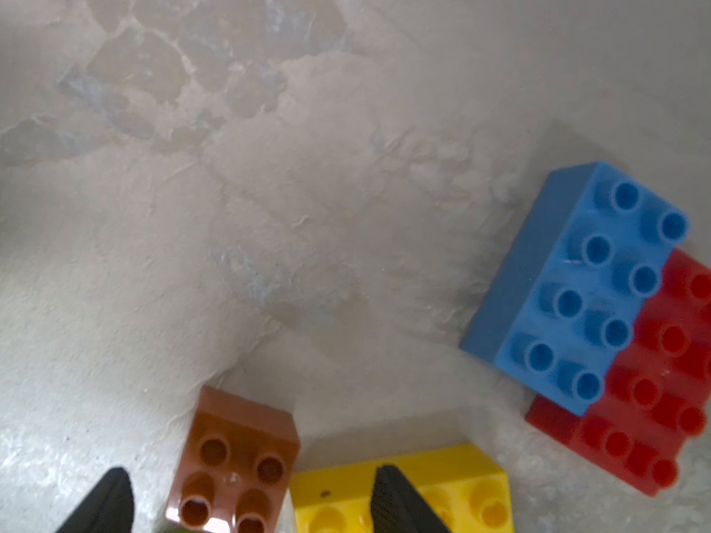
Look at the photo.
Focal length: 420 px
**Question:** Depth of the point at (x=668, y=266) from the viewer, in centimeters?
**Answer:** Approximately 15.1 centimeters.

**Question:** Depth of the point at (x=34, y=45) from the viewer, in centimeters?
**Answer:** Approximately 11.0 centimeters.

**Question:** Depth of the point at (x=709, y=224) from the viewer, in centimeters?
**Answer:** Approximately 17.8 centimeters.

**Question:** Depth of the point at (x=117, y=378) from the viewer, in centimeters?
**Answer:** Approximately 12.3 centimeters.

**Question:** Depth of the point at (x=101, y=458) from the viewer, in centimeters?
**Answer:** Approximately 12.2 centimeters.

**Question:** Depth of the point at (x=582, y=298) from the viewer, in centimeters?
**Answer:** Approximately 13.7 centimeters.

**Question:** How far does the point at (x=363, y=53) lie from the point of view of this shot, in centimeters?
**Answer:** Roughly 14.0 centimeters.

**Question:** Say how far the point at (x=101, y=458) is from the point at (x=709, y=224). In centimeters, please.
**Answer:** 21.8 centimeters

